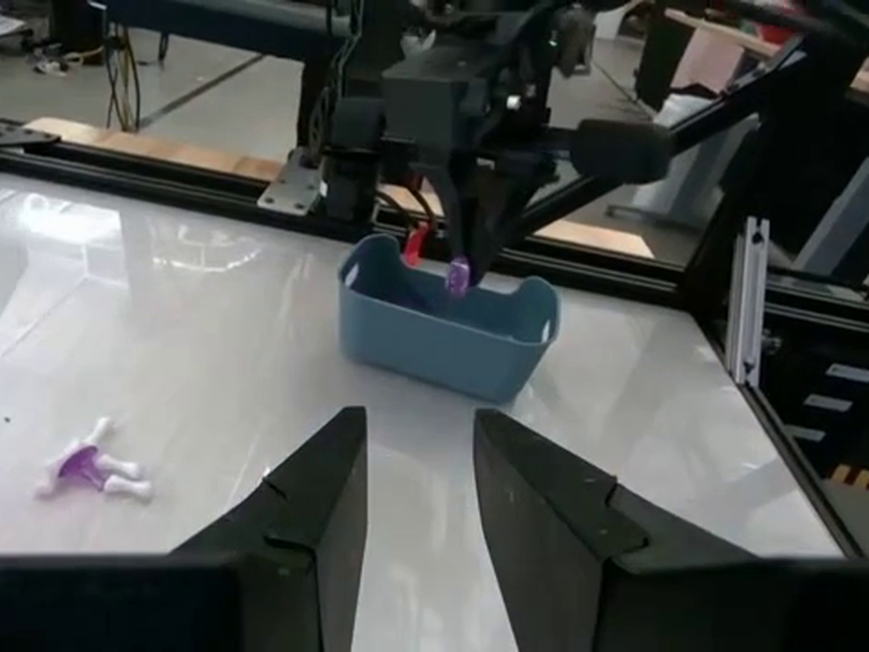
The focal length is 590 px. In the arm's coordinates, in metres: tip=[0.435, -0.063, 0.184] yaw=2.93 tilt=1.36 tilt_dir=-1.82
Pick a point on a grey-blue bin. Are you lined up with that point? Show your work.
Grey-blue bin: at (440, 339)
Going straight down, the gripper lands: below the image
Offset right in the image: about 0.061 m
Offset up in the image: about 0.242 m
Image right, in the arm's axes = (cos(yaw), sin(yaw)) = (cos(2.93), sin(2.93)) = (-0.978, 0.210)
Image up, in the arm's axes = (-sin(yaw), cos(yaw)) = (-0.210, -0.978)
Move = offset right * image right + offset up * image up = 0.061 * (-0.978, 0.210) + 0.242 * (-0.210, -0.978) = (-0.110, -0.224) m
Goal = tip + move = (0.435, -0.063) + (-0.110, -0.224) = (0.325, -0.287) m
Distance to move = sqrt((-0.110)^2 + (-0.224)^2) = 0.250 m
Lined up (within 0.02 m)? 0.250 >= 0.02, so no
